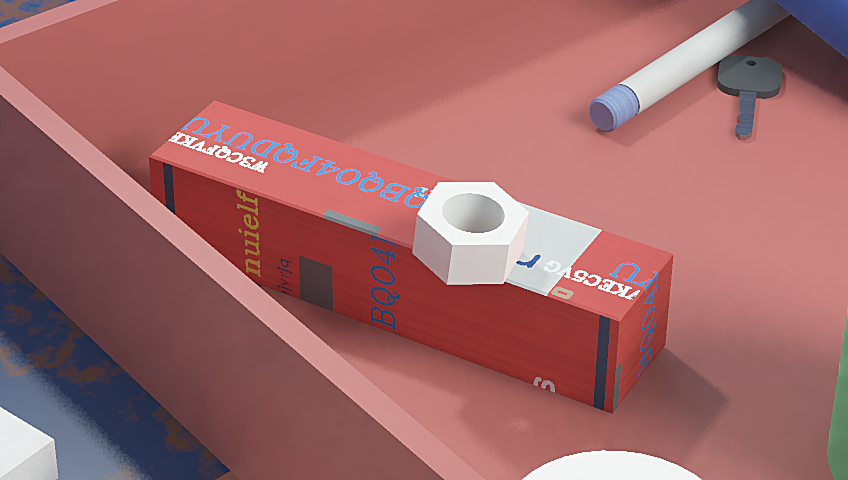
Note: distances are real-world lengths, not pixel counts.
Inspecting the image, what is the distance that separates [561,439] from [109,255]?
0.522 ft

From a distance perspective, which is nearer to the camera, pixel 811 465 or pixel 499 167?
pixel 811 465

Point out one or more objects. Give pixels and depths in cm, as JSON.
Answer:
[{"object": "nut", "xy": [470, 233], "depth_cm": 77.7}]

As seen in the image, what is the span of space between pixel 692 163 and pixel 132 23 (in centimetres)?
21.6

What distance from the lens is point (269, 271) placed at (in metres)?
0.842

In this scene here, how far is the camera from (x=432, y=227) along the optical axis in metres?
0.778

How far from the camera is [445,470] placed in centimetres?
66.7

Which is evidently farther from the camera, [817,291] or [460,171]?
[460,171]

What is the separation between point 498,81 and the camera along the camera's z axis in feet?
3.137

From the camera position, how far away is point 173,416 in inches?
31.40

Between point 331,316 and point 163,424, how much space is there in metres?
0.075

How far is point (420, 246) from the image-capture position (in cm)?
78.8

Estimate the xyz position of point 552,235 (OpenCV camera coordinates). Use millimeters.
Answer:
(43, -2, 807)

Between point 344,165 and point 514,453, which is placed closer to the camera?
point 514,453

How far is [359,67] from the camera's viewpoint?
0.959 meters

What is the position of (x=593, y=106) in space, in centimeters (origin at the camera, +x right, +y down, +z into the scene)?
(6.5, -5.1, 92.3)

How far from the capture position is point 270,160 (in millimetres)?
840

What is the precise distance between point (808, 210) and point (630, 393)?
0.127 metres
